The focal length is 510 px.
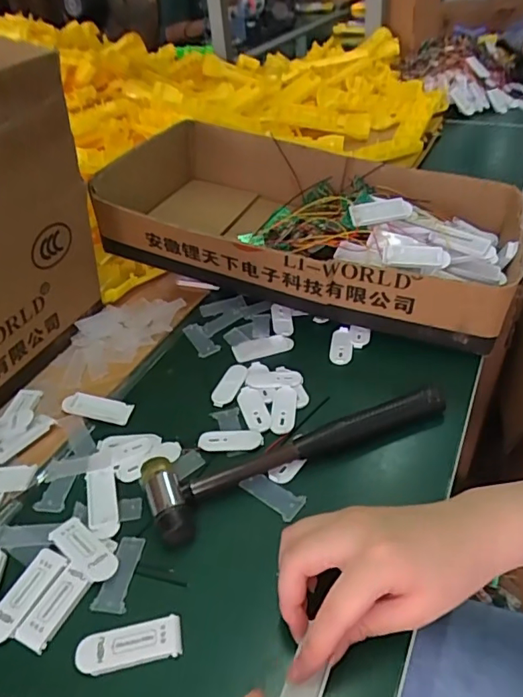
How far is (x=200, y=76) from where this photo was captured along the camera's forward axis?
1021 millimetres

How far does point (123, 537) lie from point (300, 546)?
131mm

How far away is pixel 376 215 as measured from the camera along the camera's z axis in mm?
474

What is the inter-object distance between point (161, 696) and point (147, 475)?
0.430 feet

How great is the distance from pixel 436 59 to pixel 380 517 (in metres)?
1.010

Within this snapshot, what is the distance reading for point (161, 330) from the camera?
504 mm

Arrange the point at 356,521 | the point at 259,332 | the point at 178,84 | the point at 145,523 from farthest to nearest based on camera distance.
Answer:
the point at 178,84 → the point at 259,332 → the point at 145,523 → the point at 356,521

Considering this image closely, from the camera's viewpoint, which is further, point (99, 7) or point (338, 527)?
point (99, 7)

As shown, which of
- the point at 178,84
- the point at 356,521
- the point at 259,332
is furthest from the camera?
the point at 178,84

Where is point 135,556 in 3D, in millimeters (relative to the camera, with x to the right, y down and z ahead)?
(-82, 136, 334)

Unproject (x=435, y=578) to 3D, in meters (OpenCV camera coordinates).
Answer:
(0.090, 0.119, 0.265)

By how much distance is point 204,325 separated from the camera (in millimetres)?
522

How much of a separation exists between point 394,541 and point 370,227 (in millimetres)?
304

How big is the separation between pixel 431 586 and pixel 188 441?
21.0 cm

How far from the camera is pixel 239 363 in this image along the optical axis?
0.469 metres

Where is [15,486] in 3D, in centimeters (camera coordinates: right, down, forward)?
(-17.8, 10.0, 36.9)

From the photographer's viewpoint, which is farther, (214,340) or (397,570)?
(214,340)

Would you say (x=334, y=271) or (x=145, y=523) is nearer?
(x=145, y=523)

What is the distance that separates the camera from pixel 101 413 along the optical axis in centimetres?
42.6

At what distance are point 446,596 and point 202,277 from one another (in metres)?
0.367

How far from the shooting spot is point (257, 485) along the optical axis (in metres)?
0.369

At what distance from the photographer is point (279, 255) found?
1.487 ft

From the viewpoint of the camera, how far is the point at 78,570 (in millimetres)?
322
